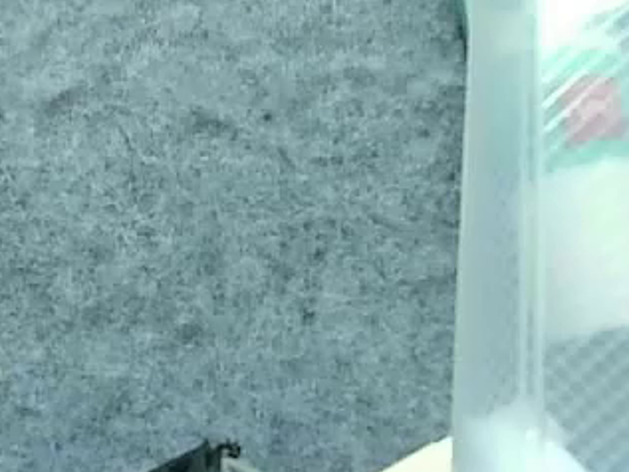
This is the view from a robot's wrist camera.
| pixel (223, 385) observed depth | 137 mm |
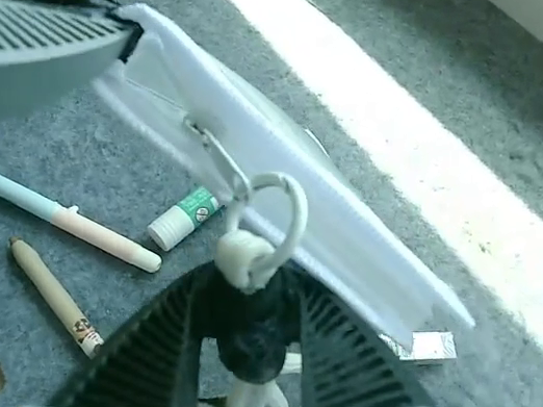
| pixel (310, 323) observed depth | 104 mm |
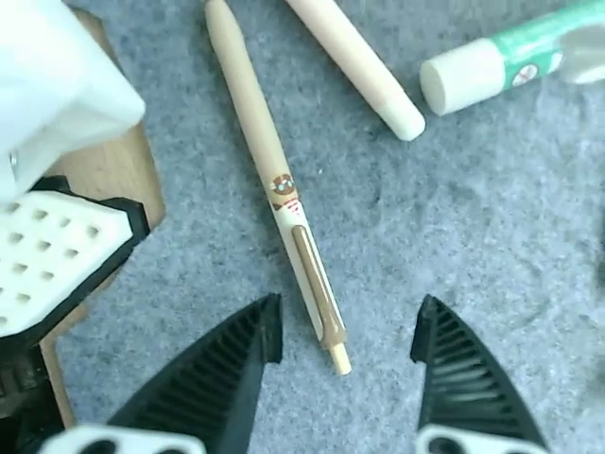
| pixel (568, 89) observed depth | 161 mm |
